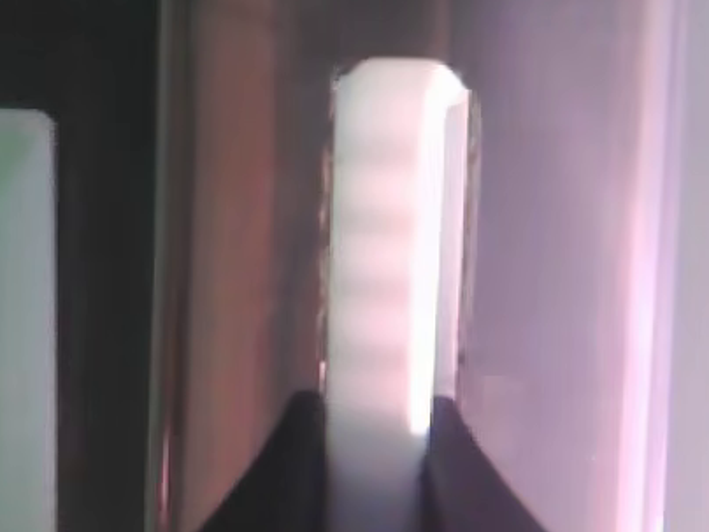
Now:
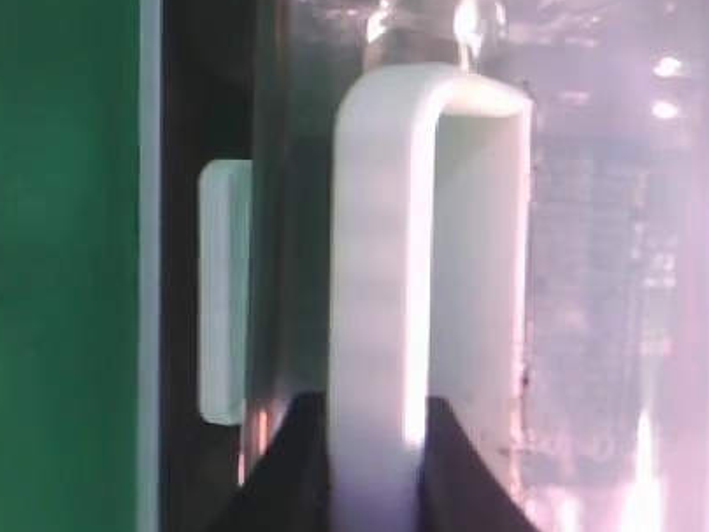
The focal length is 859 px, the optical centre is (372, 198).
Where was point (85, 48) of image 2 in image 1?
out of view
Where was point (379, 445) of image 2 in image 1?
moved
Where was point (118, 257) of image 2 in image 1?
out of view
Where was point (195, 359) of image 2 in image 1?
out of view
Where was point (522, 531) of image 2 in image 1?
on the gripper
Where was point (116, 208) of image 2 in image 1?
out of view
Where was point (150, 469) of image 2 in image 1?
out of view
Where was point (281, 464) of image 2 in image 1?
on the gripper
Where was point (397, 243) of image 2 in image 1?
moved
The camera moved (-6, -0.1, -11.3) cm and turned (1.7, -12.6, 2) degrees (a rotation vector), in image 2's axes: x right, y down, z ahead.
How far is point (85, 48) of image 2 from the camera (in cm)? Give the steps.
Same point in image 1: out of view, so can't triangulate
Depth by eye ~ 34.2 cm
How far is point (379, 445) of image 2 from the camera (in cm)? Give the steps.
Same point in image 1: it moved, so can't triangulate
Depth by eye ~ 9.6 cm
